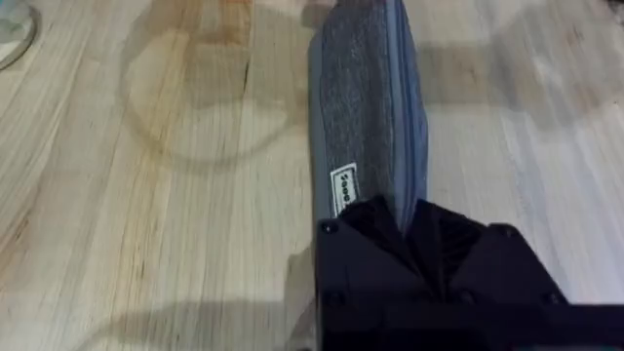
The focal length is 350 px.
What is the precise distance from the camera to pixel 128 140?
0.893 ft

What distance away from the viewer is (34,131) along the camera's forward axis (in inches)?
10.55

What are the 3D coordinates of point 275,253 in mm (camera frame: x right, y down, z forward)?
(-24, 53, 250)

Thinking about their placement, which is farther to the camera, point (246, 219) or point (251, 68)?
point (251, 68)

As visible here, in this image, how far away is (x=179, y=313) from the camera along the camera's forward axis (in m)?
0.229

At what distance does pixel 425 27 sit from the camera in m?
0.352

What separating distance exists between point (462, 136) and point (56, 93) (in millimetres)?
335

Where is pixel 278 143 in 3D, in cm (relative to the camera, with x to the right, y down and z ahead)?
(-2.5, -2.8, 28.4)

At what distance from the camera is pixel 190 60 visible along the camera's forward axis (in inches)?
12.11

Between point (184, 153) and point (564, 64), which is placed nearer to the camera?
point (184, 153)

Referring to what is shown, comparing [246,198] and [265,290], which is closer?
[265,290]

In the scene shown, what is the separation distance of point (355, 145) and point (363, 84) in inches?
1.48

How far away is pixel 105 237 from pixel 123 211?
21 millimetres

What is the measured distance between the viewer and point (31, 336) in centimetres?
21.5

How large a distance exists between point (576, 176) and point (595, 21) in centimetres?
20.2

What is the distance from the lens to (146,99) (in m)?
0.288

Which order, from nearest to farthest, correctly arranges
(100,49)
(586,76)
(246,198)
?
(246,198) < (100,49) < (586,76)

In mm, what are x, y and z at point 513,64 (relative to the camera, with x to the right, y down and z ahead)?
(198, -111, 344)

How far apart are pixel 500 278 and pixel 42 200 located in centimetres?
28.3

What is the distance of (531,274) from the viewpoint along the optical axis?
0.109 metres

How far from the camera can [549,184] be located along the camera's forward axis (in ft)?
0.964

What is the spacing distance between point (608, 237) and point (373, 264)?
0.269m

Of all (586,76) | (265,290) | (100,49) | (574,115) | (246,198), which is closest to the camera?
(265,290)
